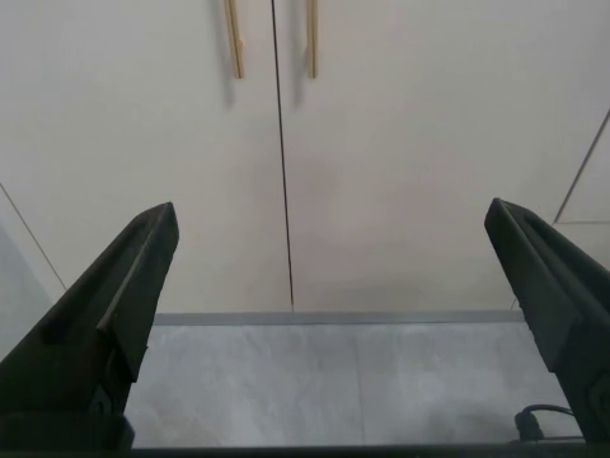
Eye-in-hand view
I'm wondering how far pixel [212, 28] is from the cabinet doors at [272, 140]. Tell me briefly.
They're about 6.0 inches apart.
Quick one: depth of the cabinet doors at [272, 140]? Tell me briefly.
Estimated at 21.6 inches.
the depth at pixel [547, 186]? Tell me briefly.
23.7 inches or so.
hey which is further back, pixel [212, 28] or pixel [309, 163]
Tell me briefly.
Pixel [309, 163] sits farther back.
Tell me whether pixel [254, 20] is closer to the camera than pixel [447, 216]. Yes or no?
Yes.
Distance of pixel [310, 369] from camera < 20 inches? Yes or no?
No.
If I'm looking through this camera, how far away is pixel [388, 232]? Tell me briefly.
26.2 inches or so.
